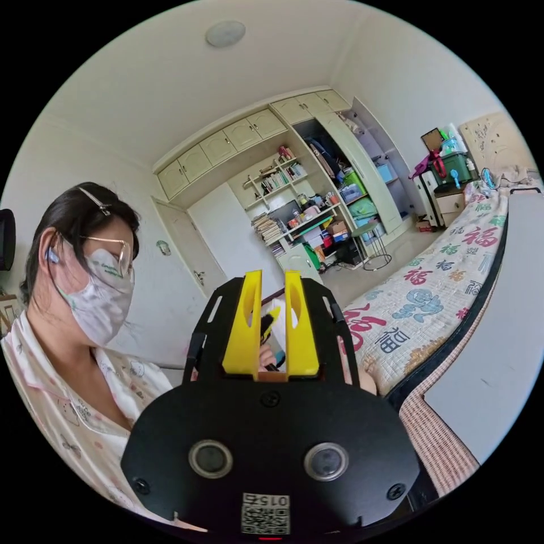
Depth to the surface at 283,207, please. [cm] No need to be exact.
279 cm, roughly.

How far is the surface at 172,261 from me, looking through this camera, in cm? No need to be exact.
183 cm or so.

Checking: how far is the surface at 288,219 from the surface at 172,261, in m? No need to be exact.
Best guess: 2.00 m.

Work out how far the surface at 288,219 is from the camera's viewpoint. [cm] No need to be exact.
275 cm.

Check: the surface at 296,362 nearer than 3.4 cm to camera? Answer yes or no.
No

